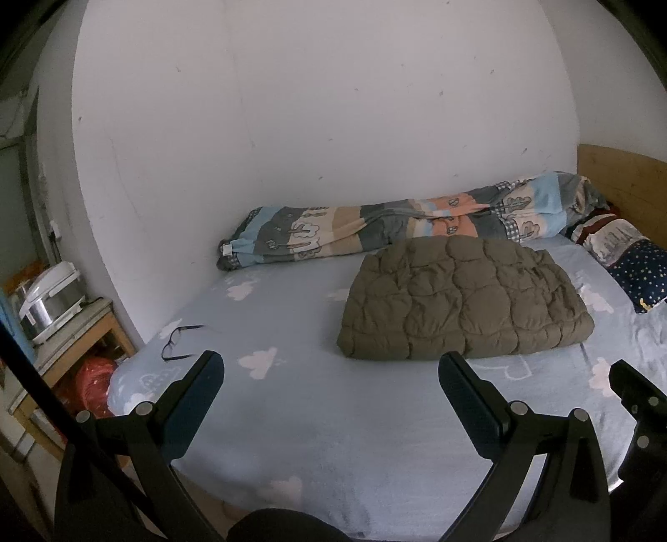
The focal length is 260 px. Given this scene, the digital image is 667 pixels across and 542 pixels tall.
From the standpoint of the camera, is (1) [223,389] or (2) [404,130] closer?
(1) [223,389]

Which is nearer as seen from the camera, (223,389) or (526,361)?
(526,361)

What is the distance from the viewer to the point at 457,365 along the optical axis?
9.3 cm

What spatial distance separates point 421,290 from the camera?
1.569 ft

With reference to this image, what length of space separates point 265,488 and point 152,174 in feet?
3.17

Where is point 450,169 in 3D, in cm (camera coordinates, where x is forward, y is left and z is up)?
(113.2, -61.1, 55.7)

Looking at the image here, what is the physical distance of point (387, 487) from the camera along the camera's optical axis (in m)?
0.25

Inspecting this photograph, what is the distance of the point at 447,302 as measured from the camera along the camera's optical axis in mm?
434

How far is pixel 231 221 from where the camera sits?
3.806 feet

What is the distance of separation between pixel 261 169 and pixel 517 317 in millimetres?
1449

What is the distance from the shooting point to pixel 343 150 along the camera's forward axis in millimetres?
1233

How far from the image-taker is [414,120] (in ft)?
3.49

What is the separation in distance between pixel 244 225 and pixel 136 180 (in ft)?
1.88

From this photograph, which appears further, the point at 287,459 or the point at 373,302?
the point at 373,302

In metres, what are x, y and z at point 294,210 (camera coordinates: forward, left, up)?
(1.234, 0.186, 0.339)

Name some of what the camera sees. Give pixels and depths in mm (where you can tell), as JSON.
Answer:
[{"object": "bed", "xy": [334, 438], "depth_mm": 333}, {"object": "folded olive quilted jacket", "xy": [463, 300], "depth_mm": 421}, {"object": "rice cooker", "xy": [50, 300]}]

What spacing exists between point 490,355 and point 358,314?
0.26 m

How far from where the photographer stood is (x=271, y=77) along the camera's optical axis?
109.0cm
